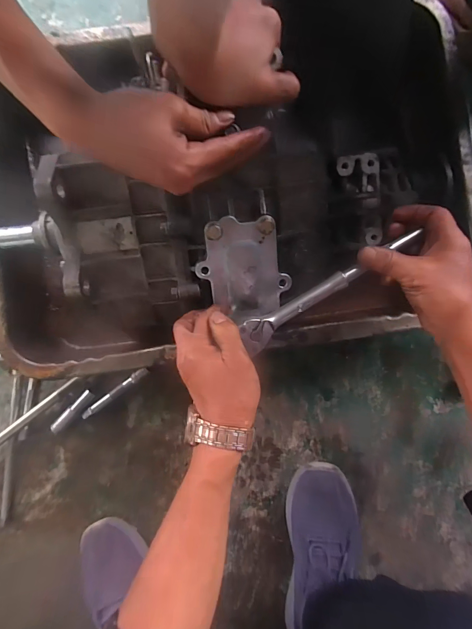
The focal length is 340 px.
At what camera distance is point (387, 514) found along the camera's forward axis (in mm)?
533

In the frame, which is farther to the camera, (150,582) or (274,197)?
(274,197)

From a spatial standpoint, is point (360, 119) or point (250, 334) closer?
point (250, 334)

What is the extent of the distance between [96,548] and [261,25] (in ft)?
2.10

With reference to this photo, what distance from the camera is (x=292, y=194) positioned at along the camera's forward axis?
0.36 metres

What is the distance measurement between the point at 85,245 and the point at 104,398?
256mm

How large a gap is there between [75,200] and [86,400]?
1.013ft

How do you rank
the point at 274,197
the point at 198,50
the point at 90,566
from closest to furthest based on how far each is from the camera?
1. the point at 198,50
2. the point at 274,197
3. the point at 90,566

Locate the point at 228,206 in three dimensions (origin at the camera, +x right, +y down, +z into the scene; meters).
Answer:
(-0.008, -0.114, 0.355)

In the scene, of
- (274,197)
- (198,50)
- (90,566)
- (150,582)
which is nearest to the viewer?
(198,50)

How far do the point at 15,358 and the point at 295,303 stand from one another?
0.36 m

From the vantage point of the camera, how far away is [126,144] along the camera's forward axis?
0.26 m

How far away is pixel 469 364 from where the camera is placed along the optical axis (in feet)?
0.99

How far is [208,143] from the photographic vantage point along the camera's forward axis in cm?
26.6

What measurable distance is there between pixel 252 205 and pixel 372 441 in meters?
0.41

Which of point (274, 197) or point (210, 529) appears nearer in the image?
point (210, 529)

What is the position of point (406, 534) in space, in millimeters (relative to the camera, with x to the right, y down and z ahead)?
(263, 338, 532)

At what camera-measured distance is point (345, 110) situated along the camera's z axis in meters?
0.36

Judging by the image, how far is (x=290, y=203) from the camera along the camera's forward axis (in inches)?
14.42

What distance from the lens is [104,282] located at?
382 mm

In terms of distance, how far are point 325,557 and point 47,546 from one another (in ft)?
1.38

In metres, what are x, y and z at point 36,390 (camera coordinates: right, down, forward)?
(-0.307, 0.116, 0.530)

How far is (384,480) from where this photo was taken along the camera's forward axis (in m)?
0.53
